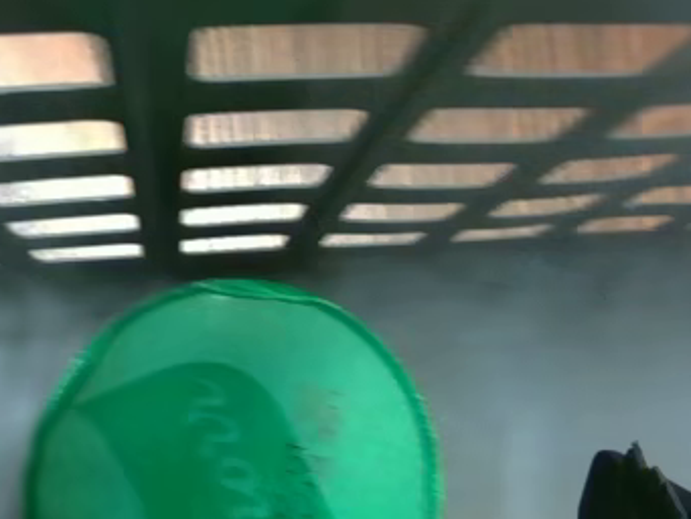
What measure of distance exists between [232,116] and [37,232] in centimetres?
6.4

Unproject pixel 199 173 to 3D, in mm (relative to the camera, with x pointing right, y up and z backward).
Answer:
(-25, 15, -111)

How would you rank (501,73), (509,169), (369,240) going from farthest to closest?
(369,240)
(509,169)
(501,73)

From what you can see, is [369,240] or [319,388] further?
[369,240]

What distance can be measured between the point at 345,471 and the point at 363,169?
52 mm

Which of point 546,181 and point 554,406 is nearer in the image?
point 546,181

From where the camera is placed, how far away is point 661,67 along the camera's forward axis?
95 mm

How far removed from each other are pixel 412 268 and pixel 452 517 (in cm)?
7.3

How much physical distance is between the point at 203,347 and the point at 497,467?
0.420 ft

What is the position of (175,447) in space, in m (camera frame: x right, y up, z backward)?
(-0.026, -0.029, -0.098)

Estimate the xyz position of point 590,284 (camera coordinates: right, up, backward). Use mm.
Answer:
(74, -8, -215)

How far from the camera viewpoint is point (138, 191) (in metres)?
0.116

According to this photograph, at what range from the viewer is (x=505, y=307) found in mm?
207

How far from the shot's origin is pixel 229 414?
10.0 cm

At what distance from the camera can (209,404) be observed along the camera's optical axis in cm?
10.0

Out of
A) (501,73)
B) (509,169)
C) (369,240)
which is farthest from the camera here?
(369,240)

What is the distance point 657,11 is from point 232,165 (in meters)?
0.063

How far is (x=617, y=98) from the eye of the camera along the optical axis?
0.338ft

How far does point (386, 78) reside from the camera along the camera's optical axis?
8.6cm

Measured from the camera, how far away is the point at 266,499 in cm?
10.0

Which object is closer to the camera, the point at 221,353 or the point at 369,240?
the point at 221,353

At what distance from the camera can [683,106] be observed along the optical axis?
110 mm

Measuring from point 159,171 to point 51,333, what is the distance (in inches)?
3.51
